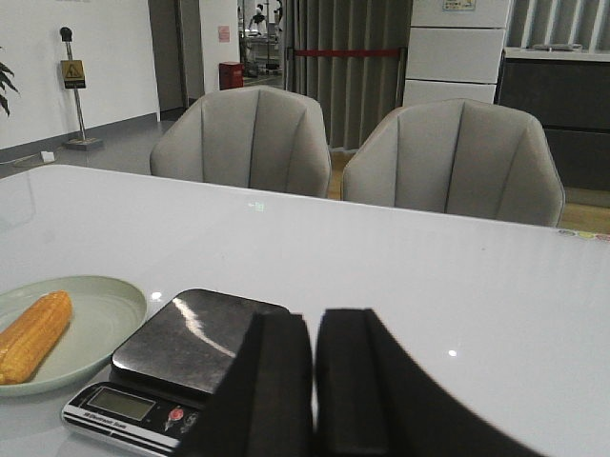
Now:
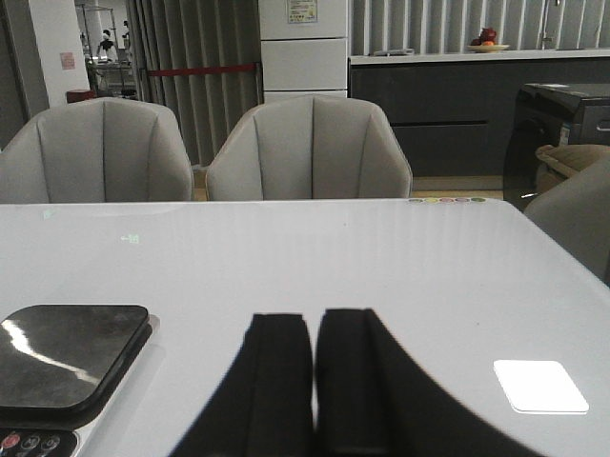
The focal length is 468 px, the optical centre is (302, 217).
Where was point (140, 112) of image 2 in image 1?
[290, 104]
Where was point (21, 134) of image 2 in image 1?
[187, 114]
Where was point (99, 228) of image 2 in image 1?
[246, 215]
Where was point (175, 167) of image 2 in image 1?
[316, 160]
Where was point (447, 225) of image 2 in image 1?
[602, 268]
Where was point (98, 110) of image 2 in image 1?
[254, 98]
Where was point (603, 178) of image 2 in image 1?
out of view
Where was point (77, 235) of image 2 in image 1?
[228, 219]
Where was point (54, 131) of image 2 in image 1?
[214, 114]
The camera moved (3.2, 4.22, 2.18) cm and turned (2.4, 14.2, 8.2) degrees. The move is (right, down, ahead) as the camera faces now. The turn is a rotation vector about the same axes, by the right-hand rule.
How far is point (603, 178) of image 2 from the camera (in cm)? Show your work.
Same point in image 1: out of view, so can't triangulate
Depth: about 72.9 cm
